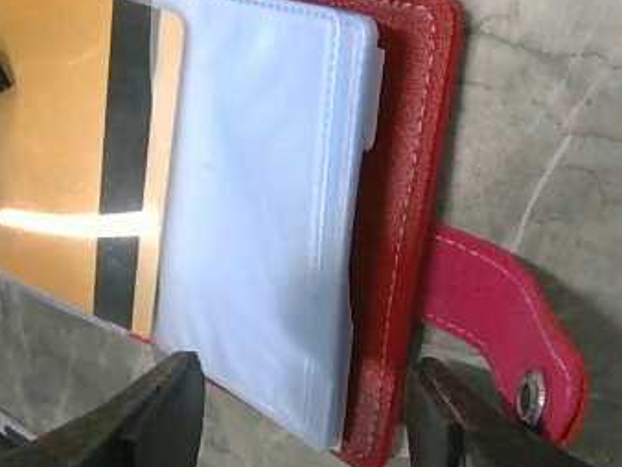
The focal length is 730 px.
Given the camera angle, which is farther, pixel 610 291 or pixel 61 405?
pixel 61 405

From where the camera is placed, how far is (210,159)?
157 mm

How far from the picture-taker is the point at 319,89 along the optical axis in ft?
0.436

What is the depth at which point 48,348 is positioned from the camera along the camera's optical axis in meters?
0.252

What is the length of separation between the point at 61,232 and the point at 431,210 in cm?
10.7

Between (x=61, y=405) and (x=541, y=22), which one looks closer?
(x=541, y=22)

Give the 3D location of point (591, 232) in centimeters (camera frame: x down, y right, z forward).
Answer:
(0.0, 4.8, 12.2)

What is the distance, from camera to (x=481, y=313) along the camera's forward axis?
13.4 centimetres

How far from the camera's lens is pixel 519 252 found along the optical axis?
13.1 cm

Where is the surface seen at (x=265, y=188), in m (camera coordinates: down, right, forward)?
(-0.009, -0.009, 0.149)

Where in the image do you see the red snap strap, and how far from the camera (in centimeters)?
[503, 331], 12.9 centimeters

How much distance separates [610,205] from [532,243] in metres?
0.016

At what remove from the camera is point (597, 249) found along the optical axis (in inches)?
4.80

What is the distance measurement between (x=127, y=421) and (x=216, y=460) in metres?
0.113

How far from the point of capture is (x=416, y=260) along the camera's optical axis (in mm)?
140

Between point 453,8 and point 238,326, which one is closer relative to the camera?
point 453,8

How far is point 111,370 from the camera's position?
23.1cm
